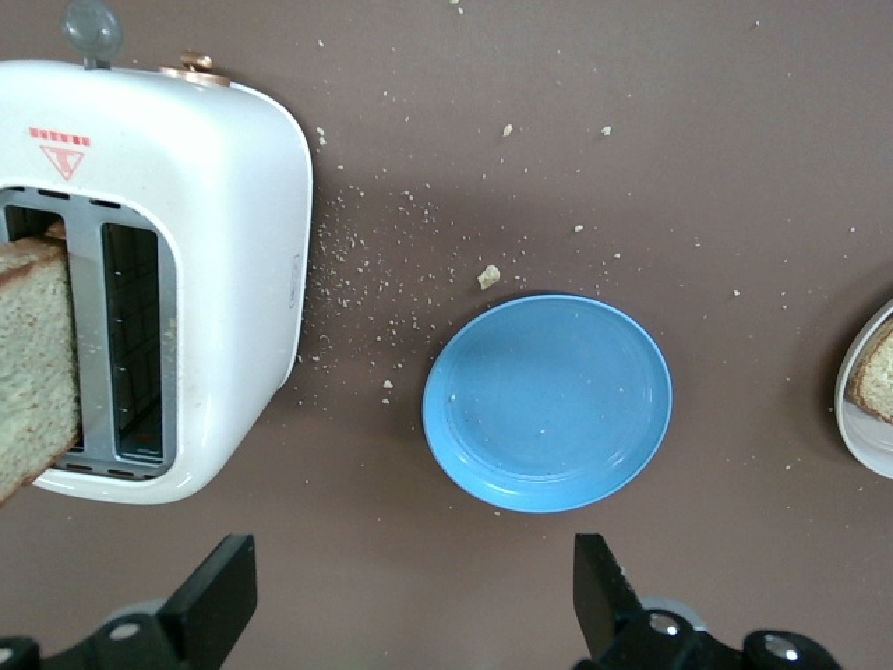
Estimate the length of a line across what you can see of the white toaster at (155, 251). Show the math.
Physical size ≈ 21.8 cm
Edge pixels: (155, 73), (155, 503)
Apparent size = 503 - 73 = 430 px
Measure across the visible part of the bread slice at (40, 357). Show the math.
Physical size ≈ 11.4 cm
Edge pixels: (40, 237), (40, 473)
Apparent size = 473 - 237 = 236 px
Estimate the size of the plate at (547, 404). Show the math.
Physical size ≈ 19.6 cm
Edge pixels: (423, 403), (670, 403)
Apparent size = 670 - 423 = 247 px
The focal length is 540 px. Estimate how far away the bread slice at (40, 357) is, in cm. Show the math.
Distance = focal length × physical size / apparent size = 540 × 11.4 / 236 = 26.1 cm
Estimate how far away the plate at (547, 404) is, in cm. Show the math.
Distance = focal length × physical size / apparent size = 540 × 19.6 / 247 = 42.9 cm
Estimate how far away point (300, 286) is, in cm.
39.0
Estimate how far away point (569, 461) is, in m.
0.47
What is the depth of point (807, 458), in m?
0.47
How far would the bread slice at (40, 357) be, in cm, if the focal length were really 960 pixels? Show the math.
Distance = focal length × physical size / apparent size = 960 × 11.4 / 236 = 46.4 cm
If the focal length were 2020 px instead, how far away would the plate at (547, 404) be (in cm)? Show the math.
Distance = focal length × physical size / apparent size = 2020 × 19.6 / 247 = 160.3 cm
